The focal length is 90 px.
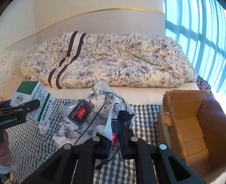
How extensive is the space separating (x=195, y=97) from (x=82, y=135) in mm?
335

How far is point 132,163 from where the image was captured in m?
0.211

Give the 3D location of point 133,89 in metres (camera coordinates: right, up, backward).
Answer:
(0.107, 0.015, -0.488)

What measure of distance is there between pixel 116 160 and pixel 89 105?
221 mm

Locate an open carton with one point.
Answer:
[195, 131]

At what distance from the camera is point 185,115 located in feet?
0.916

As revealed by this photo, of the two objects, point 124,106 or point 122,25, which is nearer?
point 124,106

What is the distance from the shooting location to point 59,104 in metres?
0.439

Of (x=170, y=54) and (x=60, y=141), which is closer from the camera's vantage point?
(x=60, y=141)

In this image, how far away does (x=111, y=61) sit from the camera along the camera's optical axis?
610 mm

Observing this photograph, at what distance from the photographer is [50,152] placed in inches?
9.31

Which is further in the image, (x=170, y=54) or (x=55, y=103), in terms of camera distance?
(x=170, y=54)

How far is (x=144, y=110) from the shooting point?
36.3 centimetres

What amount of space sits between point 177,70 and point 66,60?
80.5 cm

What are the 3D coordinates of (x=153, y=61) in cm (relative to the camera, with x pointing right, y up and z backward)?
(24.8, 18.8, -51.6)

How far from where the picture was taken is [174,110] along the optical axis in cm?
26.3

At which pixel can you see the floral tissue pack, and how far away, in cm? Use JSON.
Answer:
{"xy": [90, 115], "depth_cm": 10.8}

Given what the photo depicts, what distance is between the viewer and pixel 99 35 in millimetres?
839

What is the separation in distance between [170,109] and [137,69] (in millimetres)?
350
